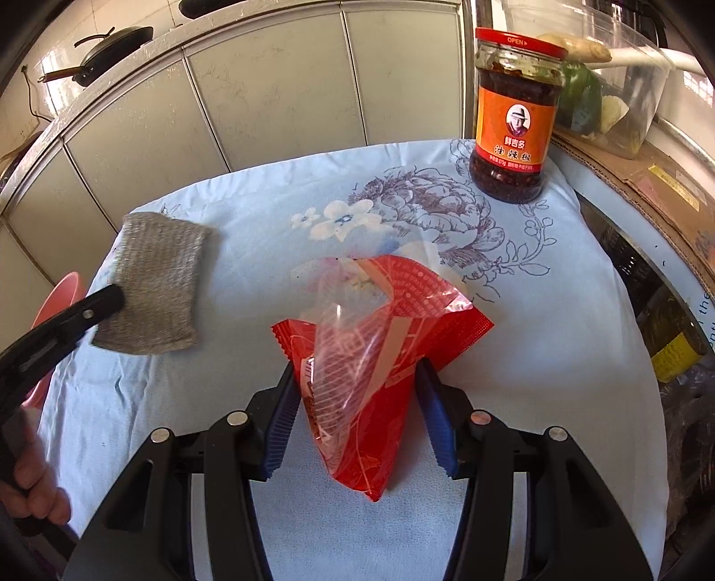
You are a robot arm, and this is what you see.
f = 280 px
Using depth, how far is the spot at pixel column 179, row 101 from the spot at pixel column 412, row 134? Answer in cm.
About 68.5 centimeters, straight-line.

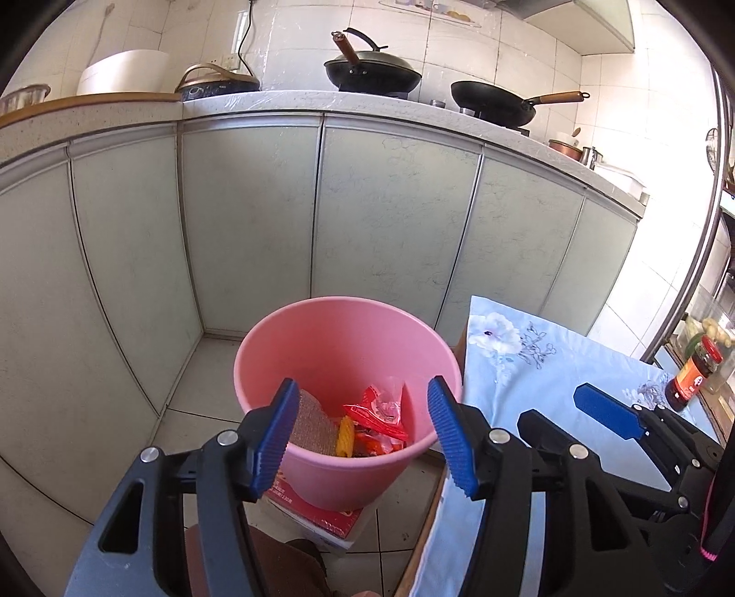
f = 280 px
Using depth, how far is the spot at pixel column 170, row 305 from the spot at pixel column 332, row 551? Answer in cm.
About 71.1 centimeters, straight-line.

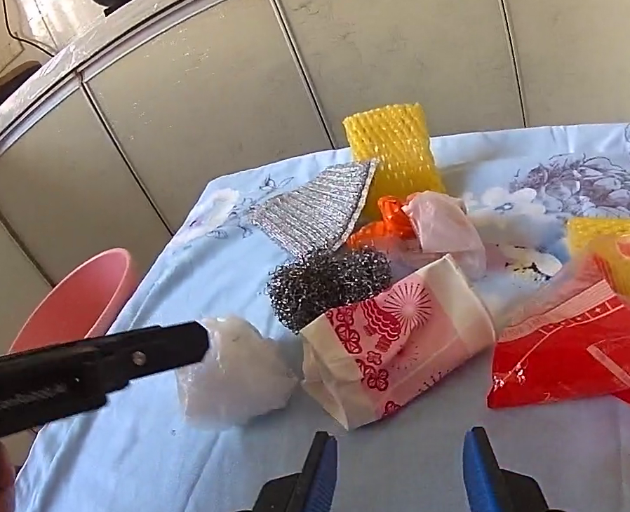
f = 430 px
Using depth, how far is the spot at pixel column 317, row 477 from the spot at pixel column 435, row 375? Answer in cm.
About 10.9 centimeters, straight-line.

